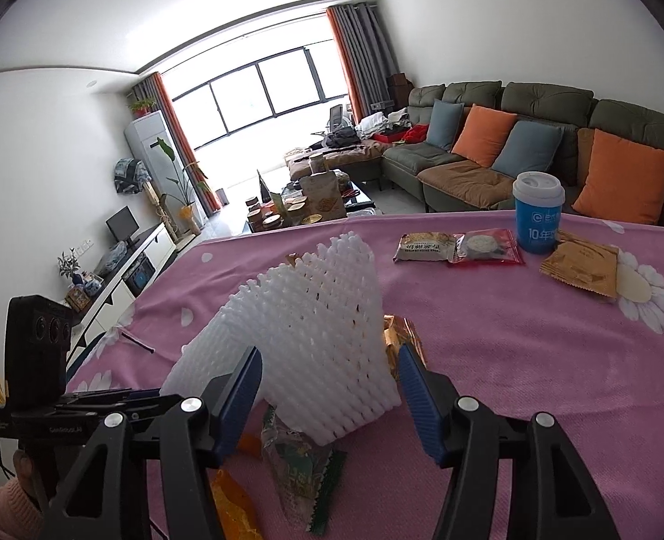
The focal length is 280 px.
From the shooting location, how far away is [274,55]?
3.63 meters

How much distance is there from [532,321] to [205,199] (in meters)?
3.96

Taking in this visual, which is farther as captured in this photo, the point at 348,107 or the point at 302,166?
the point at 348,107

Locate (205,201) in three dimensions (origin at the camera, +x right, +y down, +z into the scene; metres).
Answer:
(-1.738, -0.955, 3.504)

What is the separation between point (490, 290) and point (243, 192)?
431.6 centimetres

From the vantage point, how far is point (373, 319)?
0.501 ft

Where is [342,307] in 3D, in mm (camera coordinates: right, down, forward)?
(6, 21, 156)

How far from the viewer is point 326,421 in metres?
0.14

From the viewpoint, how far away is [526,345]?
16.5 cm

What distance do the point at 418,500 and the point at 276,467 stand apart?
0.09m

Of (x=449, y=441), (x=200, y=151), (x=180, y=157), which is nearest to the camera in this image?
(x=449, y=441)

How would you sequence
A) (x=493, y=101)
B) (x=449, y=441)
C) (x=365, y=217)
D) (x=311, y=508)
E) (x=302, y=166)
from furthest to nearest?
(x=302, y=166)
(x=493, y=101)
(x=365, y=217)
(x=311, y=508)
(x=449, y=441)

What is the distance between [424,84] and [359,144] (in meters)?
1.15

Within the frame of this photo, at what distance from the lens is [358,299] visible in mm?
158

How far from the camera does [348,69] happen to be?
2.91 m

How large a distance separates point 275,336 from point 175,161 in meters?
3.62

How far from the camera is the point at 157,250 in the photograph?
2412 millimetres

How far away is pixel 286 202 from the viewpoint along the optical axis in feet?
4.28

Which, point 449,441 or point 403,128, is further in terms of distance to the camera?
point 403,128

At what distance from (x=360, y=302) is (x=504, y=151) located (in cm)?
155.9

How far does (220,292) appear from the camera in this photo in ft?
1.13

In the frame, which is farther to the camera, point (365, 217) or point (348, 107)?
point (348, 107)

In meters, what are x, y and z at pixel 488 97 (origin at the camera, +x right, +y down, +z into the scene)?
(1.064, -1.189, 1.425)
